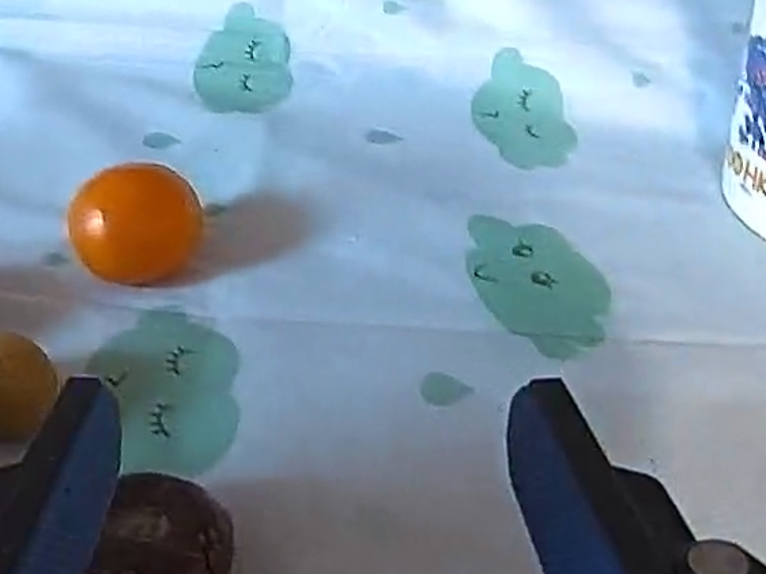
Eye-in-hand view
In the camera's view, which way would the dull brown-green round fruit seen at <0, 381> need to slide to line up with the bright orange seen at <136, 215>: left or right?
Answer:
right
Would shifting the dull brown-green round fruit seen at <0, 381> to the left, in the camera's view, reduce its clearance from the bright orange seen at <136, 215>?
Answer:
no
If the screen darkens row by row starting at the bottom, which of the bright orange seen at <136, 215> or the dull brown-green round fruit seen at <0, 381> goes dark first?
Answer:
the dull brown-green round fruit
Sweeping a ruler's edge top-to-bottom across the picture, which object does it meet first, the bright orange seen at <136, 215> or the dull brown-green round fruit seen at <0, 381>?
Answer:
the bright orange
